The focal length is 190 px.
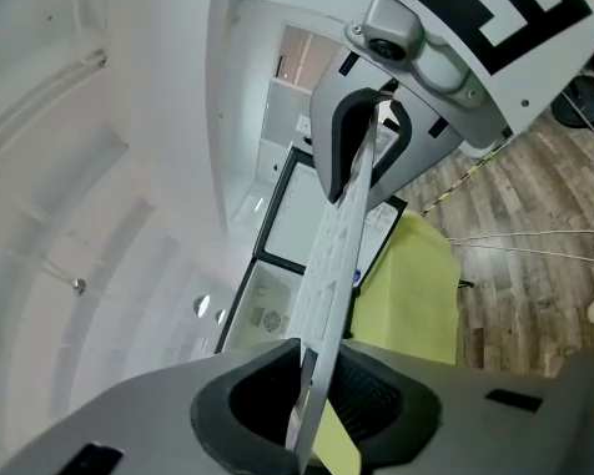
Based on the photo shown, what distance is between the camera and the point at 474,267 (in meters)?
0.891

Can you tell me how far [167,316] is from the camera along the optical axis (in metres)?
3.746

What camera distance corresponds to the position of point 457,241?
1.097m

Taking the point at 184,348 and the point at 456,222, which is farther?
the point at 184,348

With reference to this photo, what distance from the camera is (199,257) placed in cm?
416.6

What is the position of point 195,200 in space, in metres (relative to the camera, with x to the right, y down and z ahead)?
(-1.805, -0.671, 3.147)

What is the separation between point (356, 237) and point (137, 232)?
4.031 m

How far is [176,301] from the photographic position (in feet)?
13.078

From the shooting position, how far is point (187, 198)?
3136 millimetres

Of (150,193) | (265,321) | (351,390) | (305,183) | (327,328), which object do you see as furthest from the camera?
(150,193)

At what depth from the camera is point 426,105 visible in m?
0.080

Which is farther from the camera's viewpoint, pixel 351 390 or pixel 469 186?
pixel 469 186

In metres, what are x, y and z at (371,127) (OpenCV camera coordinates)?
(0.053, -0.082, 0.122)

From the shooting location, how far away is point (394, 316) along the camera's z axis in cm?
55.2

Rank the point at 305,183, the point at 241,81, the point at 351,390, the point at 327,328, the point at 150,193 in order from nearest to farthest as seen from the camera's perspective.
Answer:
the point at 351,390 < the point at 327,328 < the point at 305,183 < the point at 241,81 < the point at 150,193

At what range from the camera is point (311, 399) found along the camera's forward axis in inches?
2.71

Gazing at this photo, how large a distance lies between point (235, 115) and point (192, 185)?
4.437 ft

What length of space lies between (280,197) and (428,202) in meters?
1.612

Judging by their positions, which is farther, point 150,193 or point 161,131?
point 150,193

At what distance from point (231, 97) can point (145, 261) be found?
3.245 m

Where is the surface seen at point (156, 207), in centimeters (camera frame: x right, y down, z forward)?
(-283.2, -62.1, 336.4)

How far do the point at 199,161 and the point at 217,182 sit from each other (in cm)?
67.1
